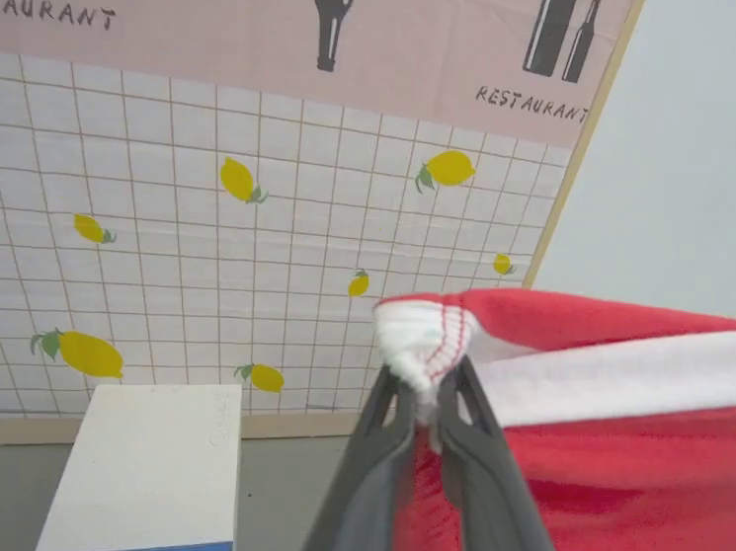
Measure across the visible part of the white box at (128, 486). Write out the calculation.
Real size ≈ 22.3 cm
Endpoints: (59, 487), (240, 486)
Size in pixels = √((240 − 59)² + (487 − 486)²) = 181 px
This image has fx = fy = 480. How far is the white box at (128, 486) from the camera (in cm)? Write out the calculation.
Distance = focal length × real size ÷ size in pixels = 480 × 22.3 ÷ 181 = 59.1 cm
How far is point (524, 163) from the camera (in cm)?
69.8
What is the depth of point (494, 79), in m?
0.62
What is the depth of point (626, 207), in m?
0.99
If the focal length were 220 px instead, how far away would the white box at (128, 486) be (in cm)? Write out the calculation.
Distance = focal length × real size ÷ size in pixels = 220 × 22.3 ÷ 181 = 27.1 cm
